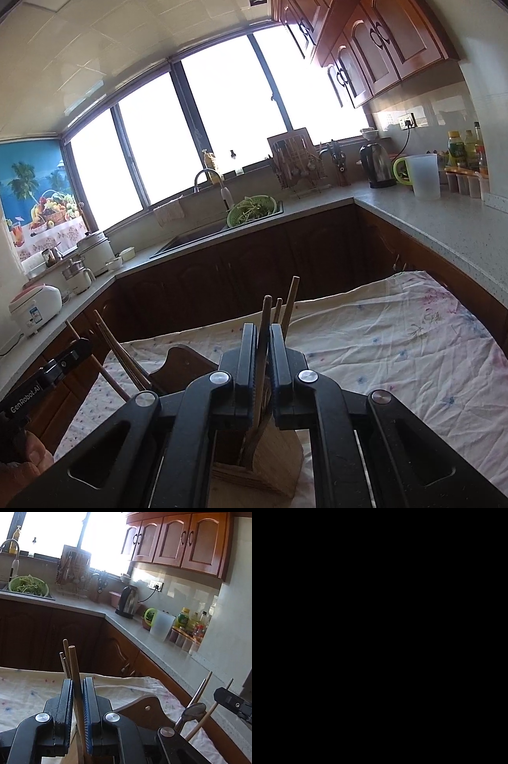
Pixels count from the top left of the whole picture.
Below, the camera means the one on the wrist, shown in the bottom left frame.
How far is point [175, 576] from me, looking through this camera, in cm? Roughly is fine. 144 cm
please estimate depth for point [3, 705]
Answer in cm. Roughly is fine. 27 cm
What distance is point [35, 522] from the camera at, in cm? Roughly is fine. 129 cm
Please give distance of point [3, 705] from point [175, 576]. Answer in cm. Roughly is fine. 150 cm
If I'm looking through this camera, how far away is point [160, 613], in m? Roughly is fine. 1.03 m
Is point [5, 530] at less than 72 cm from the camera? No
